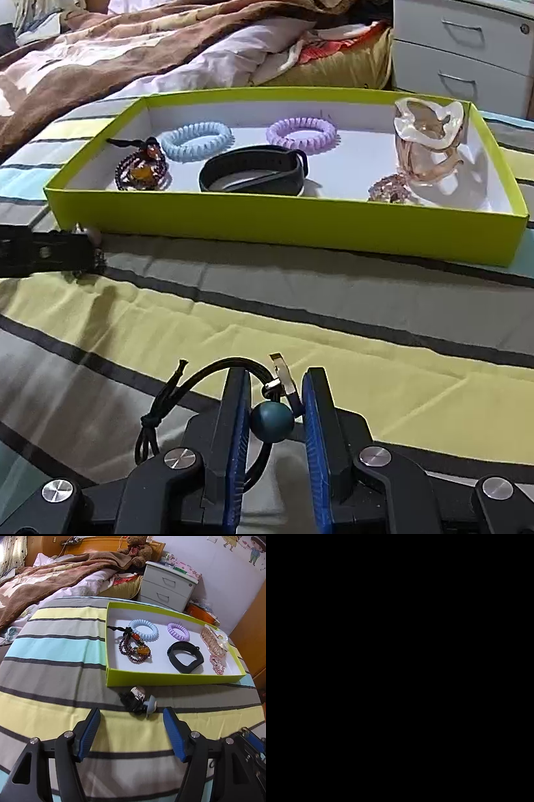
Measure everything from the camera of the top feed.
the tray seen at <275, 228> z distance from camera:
20.1 cm
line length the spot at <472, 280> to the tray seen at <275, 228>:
10.3 cm
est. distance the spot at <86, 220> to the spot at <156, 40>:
97.3 cm
